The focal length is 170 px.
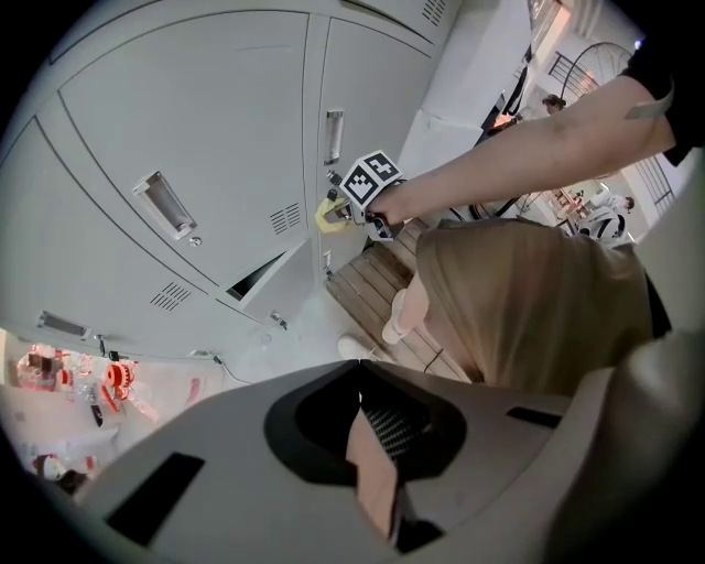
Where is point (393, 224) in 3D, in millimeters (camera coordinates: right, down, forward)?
(80, -119, 331)

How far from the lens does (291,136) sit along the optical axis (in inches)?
7.78

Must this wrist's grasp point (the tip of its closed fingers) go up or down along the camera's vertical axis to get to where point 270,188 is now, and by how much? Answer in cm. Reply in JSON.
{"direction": "up", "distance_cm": 21.5}

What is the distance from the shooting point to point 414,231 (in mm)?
912

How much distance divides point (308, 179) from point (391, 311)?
688mm

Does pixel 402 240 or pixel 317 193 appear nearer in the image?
pixel 317 193

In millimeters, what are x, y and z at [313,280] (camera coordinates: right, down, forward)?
(-177, -3, 689)

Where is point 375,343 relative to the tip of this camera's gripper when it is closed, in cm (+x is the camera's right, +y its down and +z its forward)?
(8.7, 24.8, 66.5)

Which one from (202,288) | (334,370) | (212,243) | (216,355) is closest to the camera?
(334,370)

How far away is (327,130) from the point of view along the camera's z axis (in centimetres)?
22.9

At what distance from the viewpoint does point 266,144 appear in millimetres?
183

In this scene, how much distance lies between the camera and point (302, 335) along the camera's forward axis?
0.747m

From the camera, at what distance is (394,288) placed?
0.858 m

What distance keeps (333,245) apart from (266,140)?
0.426m

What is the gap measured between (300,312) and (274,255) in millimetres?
442

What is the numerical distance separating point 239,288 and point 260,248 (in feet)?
0.565

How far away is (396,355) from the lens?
29.94 inches

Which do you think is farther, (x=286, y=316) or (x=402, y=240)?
(x=402, y=240)

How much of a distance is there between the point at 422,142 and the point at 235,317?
29.83 inches

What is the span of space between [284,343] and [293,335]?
5.5 cm

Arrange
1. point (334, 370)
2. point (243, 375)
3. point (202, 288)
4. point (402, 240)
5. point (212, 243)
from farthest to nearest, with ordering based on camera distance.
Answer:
1. point (402, 240)
2. point (243, 375)
3. point (202, 288)
4. point (212, 243)
5. point (334, 370)

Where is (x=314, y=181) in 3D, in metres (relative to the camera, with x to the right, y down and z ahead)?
(-0.084, -0.206, 0.308)

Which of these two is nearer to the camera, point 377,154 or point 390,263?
point 377,154

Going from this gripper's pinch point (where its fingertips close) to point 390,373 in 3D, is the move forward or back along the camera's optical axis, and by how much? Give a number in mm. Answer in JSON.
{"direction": "back", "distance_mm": 24}

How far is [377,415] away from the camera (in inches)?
3.42

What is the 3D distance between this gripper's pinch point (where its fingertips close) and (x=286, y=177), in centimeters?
30.9

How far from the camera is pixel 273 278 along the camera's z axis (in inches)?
15.93
